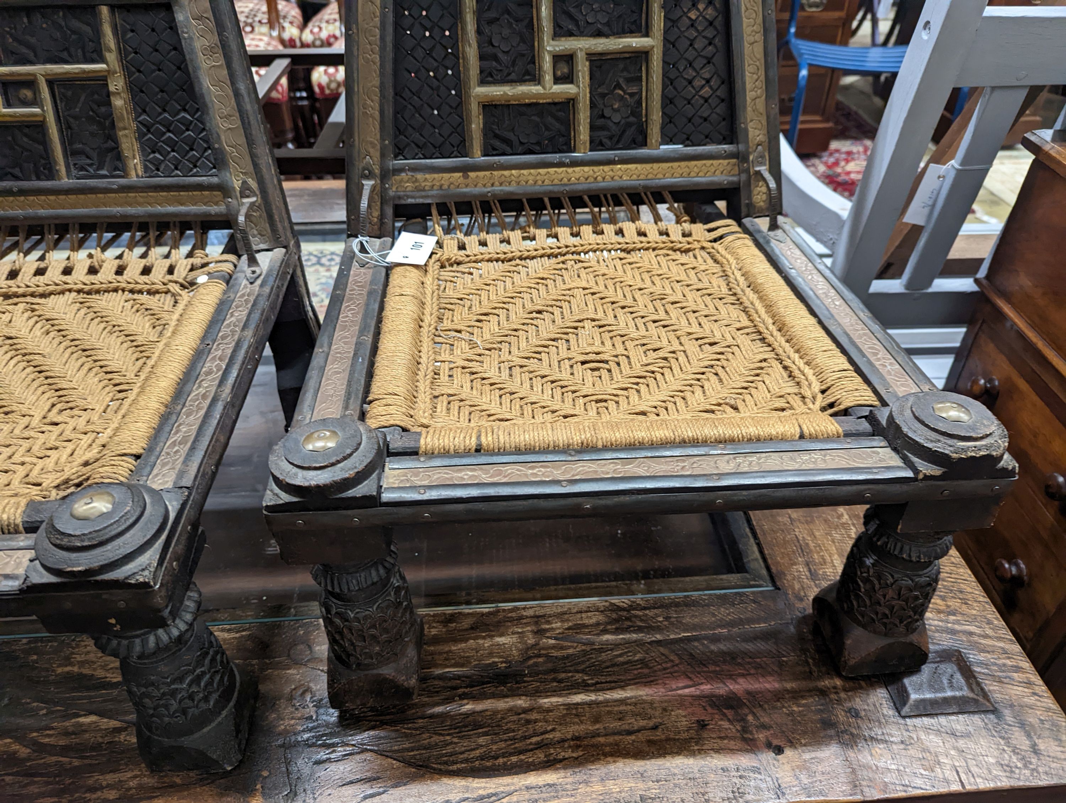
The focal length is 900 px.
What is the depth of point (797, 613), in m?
0.778
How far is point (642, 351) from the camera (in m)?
0.714
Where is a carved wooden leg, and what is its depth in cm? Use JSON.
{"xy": [183, 692], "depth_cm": 61.1}
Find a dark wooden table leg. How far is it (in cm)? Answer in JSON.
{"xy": [911, 533], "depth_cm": 63.5}
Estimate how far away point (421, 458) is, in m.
0.613
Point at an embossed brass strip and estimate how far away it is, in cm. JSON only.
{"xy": [643, 468], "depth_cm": 60.1}
